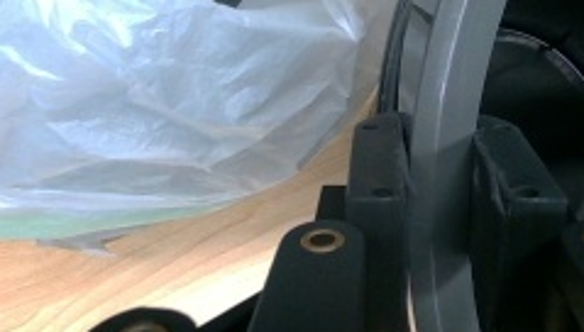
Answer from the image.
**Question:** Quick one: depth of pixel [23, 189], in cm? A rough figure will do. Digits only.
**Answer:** 25

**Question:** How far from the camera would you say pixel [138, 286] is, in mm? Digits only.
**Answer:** 397

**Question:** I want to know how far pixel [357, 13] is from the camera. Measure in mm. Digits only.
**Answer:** 205

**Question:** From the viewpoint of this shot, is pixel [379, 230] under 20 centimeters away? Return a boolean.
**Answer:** true

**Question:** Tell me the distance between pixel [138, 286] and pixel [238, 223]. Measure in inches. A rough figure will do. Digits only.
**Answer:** 3

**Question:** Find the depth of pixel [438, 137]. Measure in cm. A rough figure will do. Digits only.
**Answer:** 9

